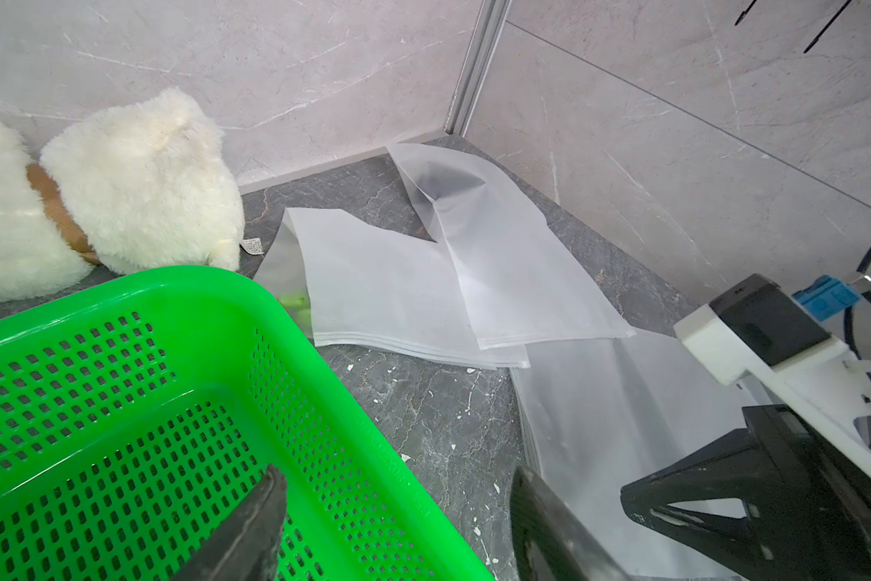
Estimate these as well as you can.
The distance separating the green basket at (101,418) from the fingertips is 25.1 cm.
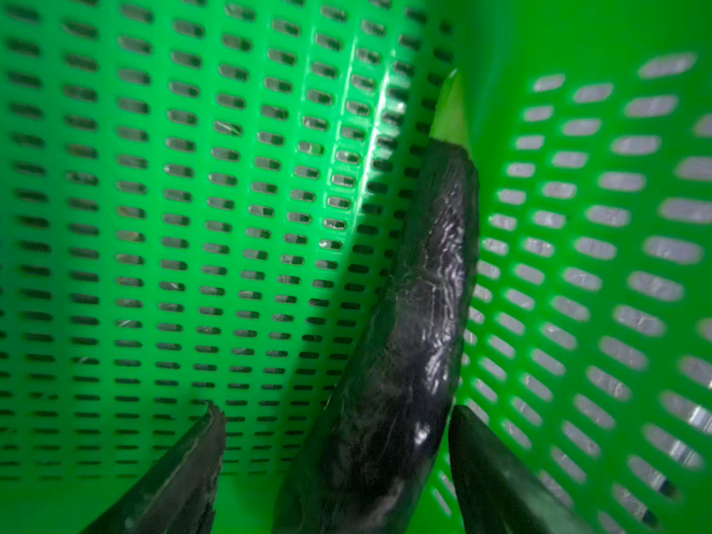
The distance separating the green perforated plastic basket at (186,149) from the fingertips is 9.2 cm.
